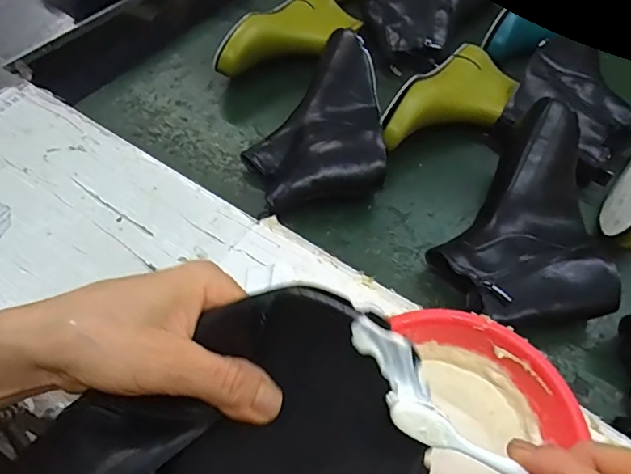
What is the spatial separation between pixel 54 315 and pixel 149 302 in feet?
0.14

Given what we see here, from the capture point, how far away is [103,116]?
2.262 feet

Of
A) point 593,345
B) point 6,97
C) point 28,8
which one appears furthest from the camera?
point 28,8

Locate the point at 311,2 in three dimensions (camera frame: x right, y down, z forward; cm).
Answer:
(-0.6, -36.4, 76.5)

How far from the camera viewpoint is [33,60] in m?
0.70

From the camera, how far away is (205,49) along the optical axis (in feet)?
2.57

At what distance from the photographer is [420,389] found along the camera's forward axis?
0.24m

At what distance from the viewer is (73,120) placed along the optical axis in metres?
0.61

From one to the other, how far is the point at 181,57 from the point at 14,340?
645 millimetres

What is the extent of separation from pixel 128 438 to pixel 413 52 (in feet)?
2.19

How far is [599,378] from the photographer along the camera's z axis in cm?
48.5

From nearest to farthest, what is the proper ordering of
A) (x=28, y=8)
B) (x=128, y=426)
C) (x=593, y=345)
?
(x=128, y=426) → (x=593, y=345) → (x=28, y=8)

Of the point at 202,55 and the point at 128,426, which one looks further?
the point at 202,55

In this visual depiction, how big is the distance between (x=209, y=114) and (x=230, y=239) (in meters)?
0.26

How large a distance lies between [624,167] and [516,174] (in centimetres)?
18.2

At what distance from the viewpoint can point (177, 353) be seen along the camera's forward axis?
0.22 meters

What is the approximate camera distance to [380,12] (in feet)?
2.52

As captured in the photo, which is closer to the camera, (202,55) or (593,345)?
(593,345)

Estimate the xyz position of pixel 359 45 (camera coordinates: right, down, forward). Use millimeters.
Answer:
(59, -257, 662)

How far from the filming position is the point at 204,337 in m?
0.24

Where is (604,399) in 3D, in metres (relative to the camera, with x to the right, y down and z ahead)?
(0.277, 0.155, 0.471)

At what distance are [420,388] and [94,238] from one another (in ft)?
1.33

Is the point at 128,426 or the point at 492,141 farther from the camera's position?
the point at 492,141
